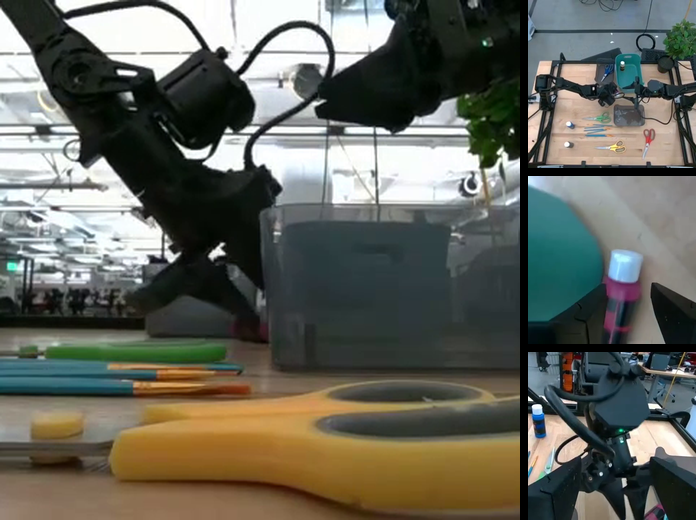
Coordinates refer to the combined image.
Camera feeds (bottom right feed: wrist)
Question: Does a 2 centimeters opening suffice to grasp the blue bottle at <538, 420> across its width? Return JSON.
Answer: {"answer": false}

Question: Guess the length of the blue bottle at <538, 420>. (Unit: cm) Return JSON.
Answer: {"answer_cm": 10.1}

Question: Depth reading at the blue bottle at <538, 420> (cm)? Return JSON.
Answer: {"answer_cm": 42.5}

